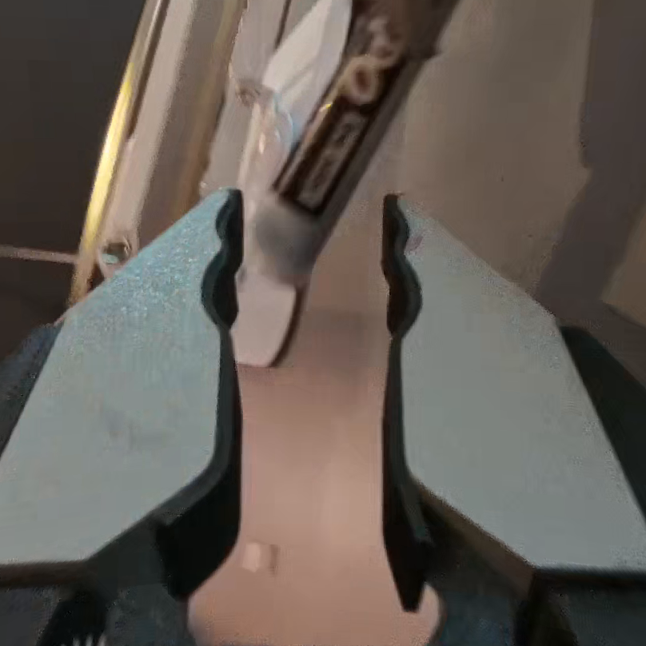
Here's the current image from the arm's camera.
How much further away from here is the spot at x=66, y=302 than the spot at x=497, y=304? Answer: 14.6 centimeters
Where along the depth axis is the spot at x=44, y=154, counting from the camera? Answer: 25.5 centimeters
What distance is the spot at x=241, y=122 from the camera at? Answer: 51.6 centimeters
Please tell me the depth of the spot at x=85, y=616 as seen from the camera. Answer: 6.7 centimeters
Camera-to-spot at x=32, y=183 range? Answer: 25.4 centimeters
